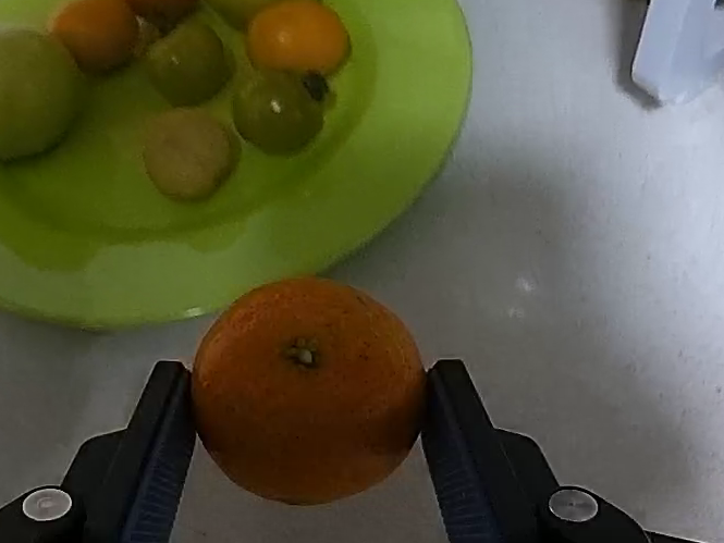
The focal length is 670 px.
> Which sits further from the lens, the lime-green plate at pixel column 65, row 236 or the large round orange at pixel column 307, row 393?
The lime-green plate
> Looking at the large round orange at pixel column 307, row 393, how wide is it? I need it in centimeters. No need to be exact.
4 centimeters
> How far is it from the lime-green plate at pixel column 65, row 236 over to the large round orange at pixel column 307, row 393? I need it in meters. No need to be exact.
0.13 meters
